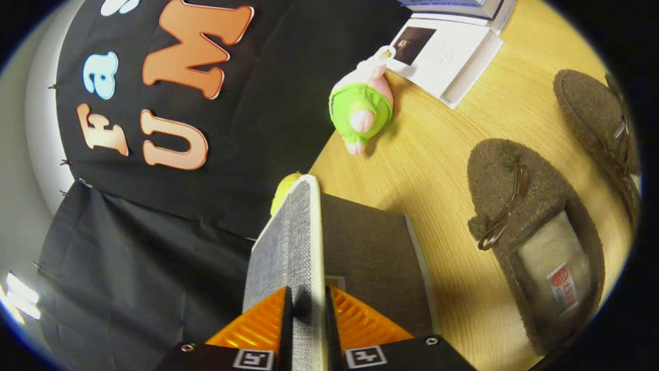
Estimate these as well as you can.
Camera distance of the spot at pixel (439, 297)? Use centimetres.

22.3

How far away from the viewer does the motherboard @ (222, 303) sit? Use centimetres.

motherboard not found

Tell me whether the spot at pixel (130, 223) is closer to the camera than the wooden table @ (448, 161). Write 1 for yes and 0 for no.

0

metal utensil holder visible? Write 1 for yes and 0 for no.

0

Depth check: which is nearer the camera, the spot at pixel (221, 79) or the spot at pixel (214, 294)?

spot at pixel (221, 79)

